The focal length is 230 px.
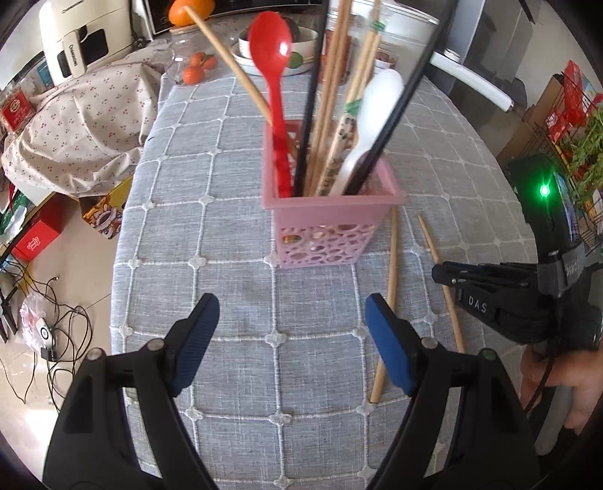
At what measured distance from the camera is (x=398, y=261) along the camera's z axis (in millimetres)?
205

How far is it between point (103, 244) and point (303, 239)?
68.9cm

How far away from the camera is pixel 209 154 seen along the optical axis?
0.841 ft

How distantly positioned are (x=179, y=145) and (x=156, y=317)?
0.706 feet

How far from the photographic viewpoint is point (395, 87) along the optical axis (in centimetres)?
10.2

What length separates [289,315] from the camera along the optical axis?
182 mm

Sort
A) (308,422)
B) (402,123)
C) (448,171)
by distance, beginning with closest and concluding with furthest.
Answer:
(308,422), (448,171), (402,123)

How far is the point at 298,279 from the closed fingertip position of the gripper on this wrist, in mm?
67

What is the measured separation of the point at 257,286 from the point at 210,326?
9.5 cm

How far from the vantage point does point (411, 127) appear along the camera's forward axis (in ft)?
0.985

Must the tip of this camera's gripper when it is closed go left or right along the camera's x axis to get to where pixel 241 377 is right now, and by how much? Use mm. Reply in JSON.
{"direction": "left", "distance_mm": 40}

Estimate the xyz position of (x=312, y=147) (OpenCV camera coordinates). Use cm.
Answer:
(1.4, -5.9, 14.5)

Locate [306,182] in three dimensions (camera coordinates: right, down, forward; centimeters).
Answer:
(1.1, -3.8, 15.8)

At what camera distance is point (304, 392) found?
15.3 centimetres

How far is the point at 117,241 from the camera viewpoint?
537 mm

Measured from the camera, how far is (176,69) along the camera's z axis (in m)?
0.310

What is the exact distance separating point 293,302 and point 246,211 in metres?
0.099

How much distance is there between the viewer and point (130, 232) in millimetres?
211

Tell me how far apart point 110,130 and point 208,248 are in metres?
0.463

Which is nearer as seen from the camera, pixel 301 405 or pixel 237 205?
pixel 301 405

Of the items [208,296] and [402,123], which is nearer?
[208,296]

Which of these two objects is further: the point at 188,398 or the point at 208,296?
the point at 188,398

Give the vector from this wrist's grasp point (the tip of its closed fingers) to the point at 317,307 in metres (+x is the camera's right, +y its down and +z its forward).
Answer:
(0.022, 0.023, 0.056)

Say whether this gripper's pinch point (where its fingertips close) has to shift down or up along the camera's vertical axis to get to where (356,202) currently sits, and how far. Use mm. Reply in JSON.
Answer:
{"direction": "up", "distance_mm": 53}

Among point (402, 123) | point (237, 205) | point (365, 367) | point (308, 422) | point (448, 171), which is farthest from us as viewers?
point (402, 123)

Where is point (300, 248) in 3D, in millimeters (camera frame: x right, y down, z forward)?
(7, 8, 167)

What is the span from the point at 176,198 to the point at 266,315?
0.513 feet
